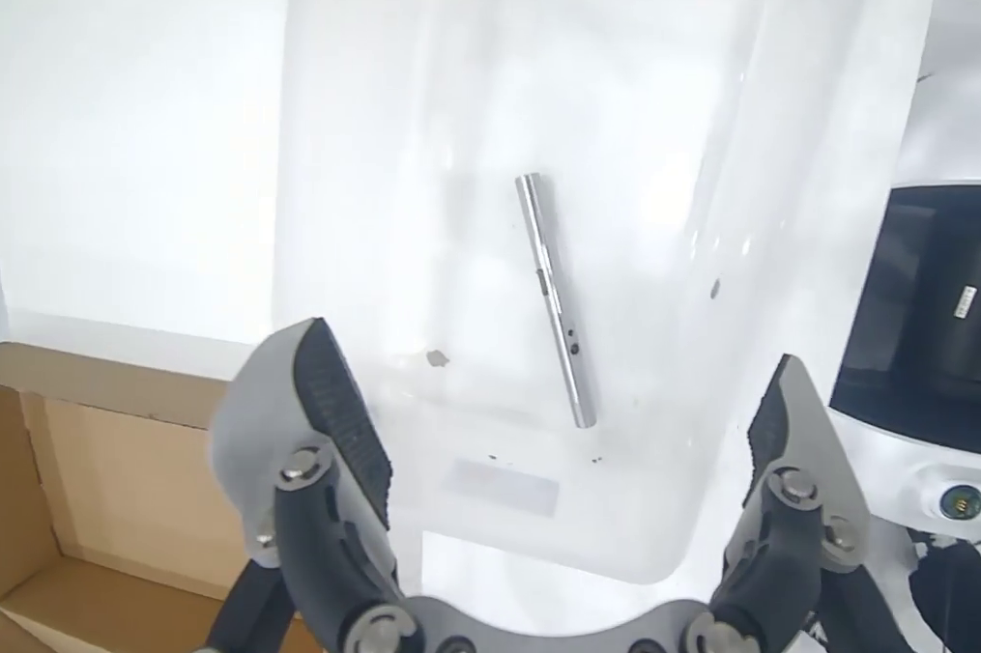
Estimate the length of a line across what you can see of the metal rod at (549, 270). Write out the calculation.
Physical size ≈ 15.4 cm
Edges: (525, 174), (588, 427)
Size in the image = sqrt((588 - 525)^2 + (427 - 174)^2) = 261 px
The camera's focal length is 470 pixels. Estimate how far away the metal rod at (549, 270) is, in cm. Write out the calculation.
Distance = focal length * physical size / size in the image = 470 * 15.4 / 261 = 27.7 cm
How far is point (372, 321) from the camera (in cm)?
29.2
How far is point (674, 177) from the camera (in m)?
0.249
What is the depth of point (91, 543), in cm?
37.6
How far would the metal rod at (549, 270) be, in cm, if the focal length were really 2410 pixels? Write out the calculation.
Distance = focal length * physical size / size in the image = 2410 * 15.4 / 261 = 142.2 cm
